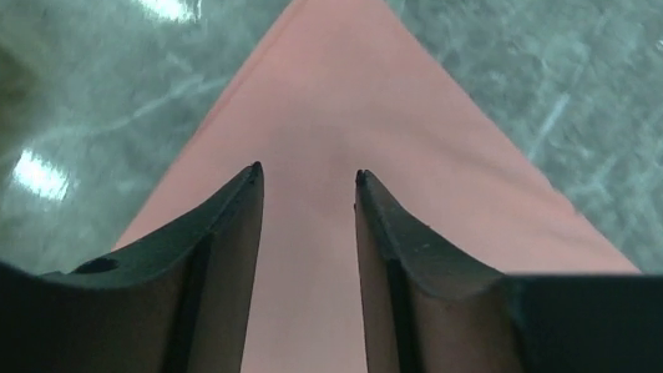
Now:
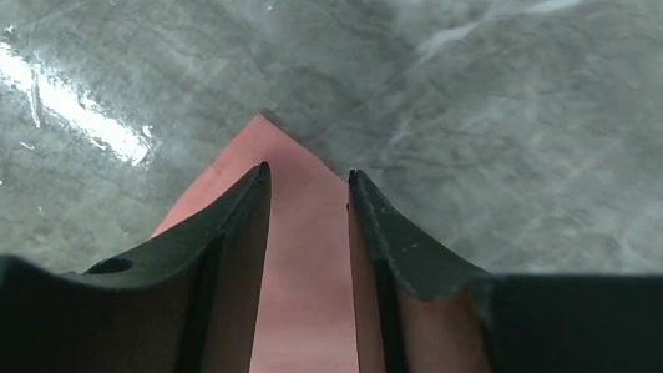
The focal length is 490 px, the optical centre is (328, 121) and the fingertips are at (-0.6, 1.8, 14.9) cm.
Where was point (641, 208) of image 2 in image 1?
[551, 39]
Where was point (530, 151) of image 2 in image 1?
out of view
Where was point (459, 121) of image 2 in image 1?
out of view
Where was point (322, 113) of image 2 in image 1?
out of view
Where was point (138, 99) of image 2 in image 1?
out of view
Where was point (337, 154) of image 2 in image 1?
out of view
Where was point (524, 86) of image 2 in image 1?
out of view
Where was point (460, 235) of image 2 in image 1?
[450, 48]
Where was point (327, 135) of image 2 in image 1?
out of view
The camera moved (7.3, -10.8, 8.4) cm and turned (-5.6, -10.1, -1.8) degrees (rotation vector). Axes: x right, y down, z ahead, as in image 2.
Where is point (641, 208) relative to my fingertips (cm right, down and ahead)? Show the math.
Same point in image 1: (551, 39)
Lens distortion: small
Without the rotation = (551, 39) rotated by (5.6, 10.1, 1.8) degrees = (676, -13)
Disparity in y = -13 - 208 = -221 px
Pixels from centre = -13 - 121 = -134 px
Depth = (focal length * move down - pixels from centre * move ahead) / disparity = (490 * (-10.8) - (-134) * 8.4) / (-221) = (-5292 - (-1125.6)) / (-221) = -4166.4 / (-221) = 18.9 cm
Right of the camera ~ 12.3 cm
Down from the camera ~ 3.4 cm
From the fingertips = (right, down, depth) - fingertips = (12.3, 3.4, 18.9) - (-0.6, 1.8, 14.9) = (12.9, 1.6, 4.0) cm
Would closing now pinch that exact spot? no
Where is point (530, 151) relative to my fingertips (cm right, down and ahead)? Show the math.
Same point in image 1: out of view, so can't triangulate
Depth ~ 17.2 cm
Right of the camera = (x - centre x) * depth / focal length = (530 - 328) * 17.2 / 490 = 7.1 cm
Down from the camera = (y - centre y) * depth / focal length = (151 - 121) * 17.2 / 490 = 1.1 cm
From the fingertips = (right, down, depth) - fingertips = (7.1, 1.1, 17.2) - (-0.6, 1.8, 14.9) = (7.7, -0.7, 2.3) cm
Would closing now pinch that exact spot? no
